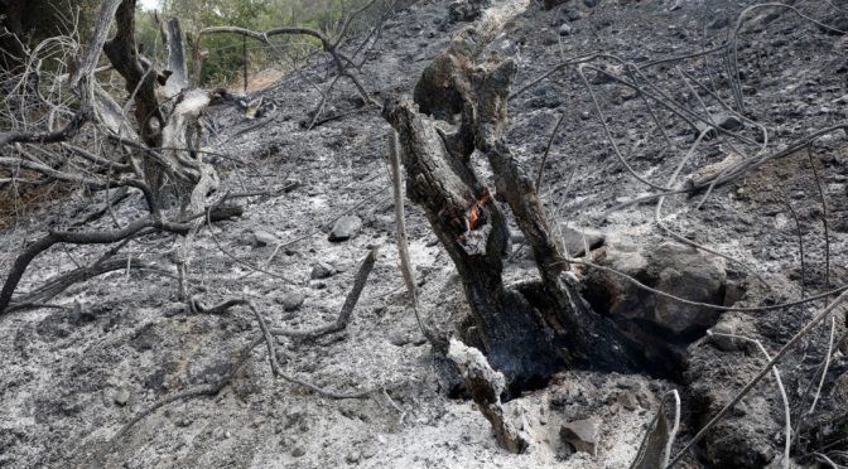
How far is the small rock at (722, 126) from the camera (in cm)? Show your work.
Edge pixels: (697, 125), (740, 119)
Real span ~ 20.4 cm
Apparent span = sqrt((740 - 697)**2 + (125 - 119)**2) = 43 px
Focal length ~ 800 px
Distance = focal length * real span / apparent span = 800 * 20.4 / 43 = 379.5 cm
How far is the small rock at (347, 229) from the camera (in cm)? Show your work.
Edge pixels: (328, 239), (360, 218)
Real span ~ 18.2 cm
Apparent span = sqrt((360 - 328)**2 + (239 - 218)**2) = 38 px
Distance = focal length * real span / apparent span = 800 * 18.2 / 38 = 383.2 cm
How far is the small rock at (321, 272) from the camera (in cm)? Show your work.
Edge pixels: (310, 273), (336, 271)
Real span ~ 11.4 cm
Apparent span = sqrt((336 - 310)**2 + (273 - 271)**2) = 26 px
Distance = focal length * real span / apparent span = 800 * 11.4 / 26 = 350.8 cm
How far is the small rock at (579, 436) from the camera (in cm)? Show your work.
Edge pixels: (559, 435), (599, 435)
Real span ~ 11.3 cm
Apparent span = 599 - 559 = 40 px
Distance = focal length * real span / apparent span = 800 * 11.3 / 40 = 226.0 cm
